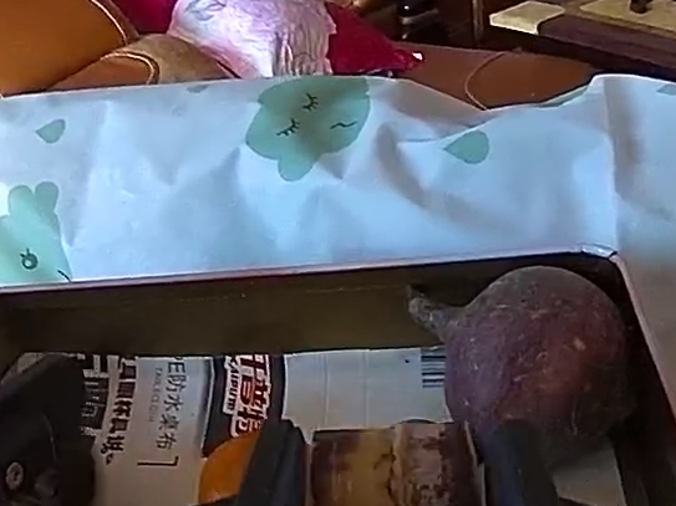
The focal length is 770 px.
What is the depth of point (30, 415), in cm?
13.4
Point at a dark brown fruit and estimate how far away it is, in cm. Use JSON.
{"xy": [542, 346], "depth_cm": 17.3}
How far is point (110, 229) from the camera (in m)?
0.268
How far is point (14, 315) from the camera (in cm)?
22.3
